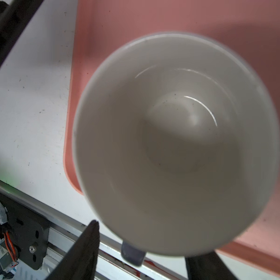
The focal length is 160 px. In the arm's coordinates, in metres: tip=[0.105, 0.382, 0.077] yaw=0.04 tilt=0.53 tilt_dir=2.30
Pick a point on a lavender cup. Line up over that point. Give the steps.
Lavender cup: pixel (177, 145)
Going straight down, the gripper lands at: (164, 189)
Offset right in the picture: about 0.014 m
Offset up in the picture: about 0.042 m
Picture right, in the arm's axes = (cos(yaw), sin(yaw)) = (cos(0.04), sin(0.04)) = (0.999, 0.040)
Picture up, in the arm's axes = (-sin(yaw), cos(yaw)) = (-0.040, 0.999)
Move = offset right * picture right + offset up * picture up = 0.014 * (0.999, 0.040) + 0.042 * (-0.040, 0.999) = (0.012, 0.043) m
New position = tip + move = (0.105, 0.382) + (0.012, 0.043) = (0.117, 0.425) m
Length of the move = sqrt(0.012^2 + 0.043^2) = 0.045 m
Already lined up (within 0.02 m)? 0.045 >= 0.02, so no
